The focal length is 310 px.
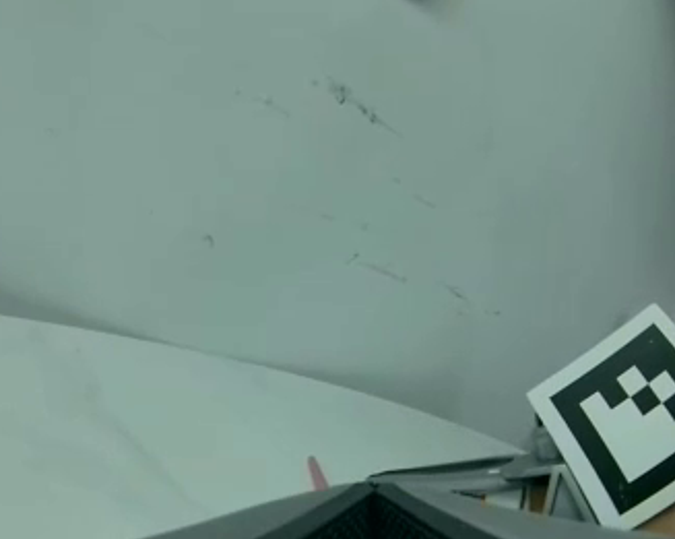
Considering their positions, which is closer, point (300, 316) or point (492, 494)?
point (492, 494)

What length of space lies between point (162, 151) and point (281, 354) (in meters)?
0.252

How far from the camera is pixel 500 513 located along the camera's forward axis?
66mm

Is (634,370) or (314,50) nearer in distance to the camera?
(634,370)

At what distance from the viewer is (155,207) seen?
283 millimetres

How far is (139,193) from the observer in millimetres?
275

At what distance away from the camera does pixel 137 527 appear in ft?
0.414

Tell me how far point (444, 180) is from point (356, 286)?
17.4cm

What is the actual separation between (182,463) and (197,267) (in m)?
0.188

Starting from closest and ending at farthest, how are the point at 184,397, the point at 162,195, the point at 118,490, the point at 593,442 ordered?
the point at 593,442
the point at 118,490
the point at 184,397
the point at 162,195

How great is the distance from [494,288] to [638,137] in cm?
53.4

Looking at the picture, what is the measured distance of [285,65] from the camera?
28.8cm

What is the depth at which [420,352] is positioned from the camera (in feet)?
1.469

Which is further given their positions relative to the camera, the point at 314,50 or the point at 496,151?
the point at 496,151

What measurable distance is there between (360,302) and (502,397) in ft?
1.458

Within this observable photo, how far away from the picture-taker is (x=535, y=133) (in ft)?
1.336

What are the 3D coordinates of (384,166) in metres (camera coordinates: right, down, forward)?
(0.052, -0.118, 0.350)

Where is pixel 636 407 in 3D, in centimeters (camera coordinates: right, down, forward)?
(10.0, 4.2, 7.0)

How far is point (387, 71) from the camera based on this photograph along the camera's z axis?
320mm

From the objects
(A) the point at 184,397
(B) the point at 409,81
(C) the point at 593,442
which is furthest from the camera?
(B) the point at 409,81

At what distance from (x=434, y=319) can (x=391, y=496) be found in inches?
14.82

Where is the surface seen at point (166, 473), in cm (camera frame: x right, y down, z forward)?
(-12.1, 13.2, 17.1)

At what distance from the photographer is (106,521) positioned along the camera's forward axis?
4.75 inches
